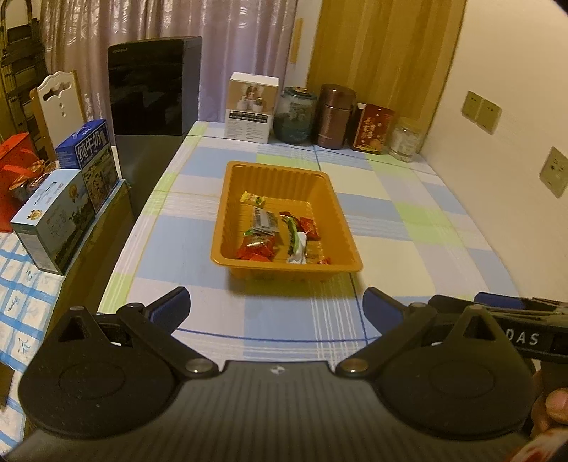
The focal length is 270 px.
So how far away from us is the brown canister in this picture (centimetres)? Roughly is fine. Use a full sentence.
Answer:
Measured from the camera, the brown canister is 72 cm away.
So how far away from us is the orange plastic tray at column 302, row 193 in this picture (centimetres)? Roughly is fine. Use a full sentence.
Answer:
Measured from the camera, the orange plastic tray at column 302, row 193 is 57 cm away.
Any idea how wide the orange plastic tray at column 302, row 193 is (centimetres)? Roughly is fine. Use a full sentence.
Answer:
To fit around the orange plastic tray at column 302, row 193, the fingers should spread 21 cm.
